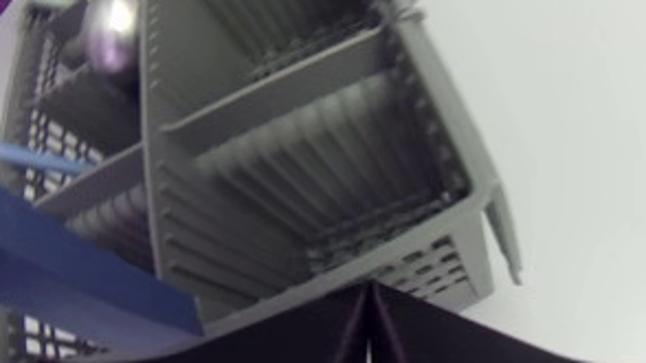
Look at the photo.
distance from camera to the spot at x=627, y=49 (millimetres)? Around 208 mm.
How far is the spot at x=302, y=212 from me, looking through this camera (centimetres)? Around 20.2 cm.
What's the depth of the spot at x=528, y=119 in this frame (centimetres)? Around 21.5 cm.
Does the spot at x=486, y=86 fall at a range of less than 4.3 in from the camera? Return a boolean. False
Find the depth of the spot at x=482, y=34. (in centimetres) Around 24.2 cm.
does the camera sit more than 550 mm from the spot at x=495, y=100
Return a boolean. False
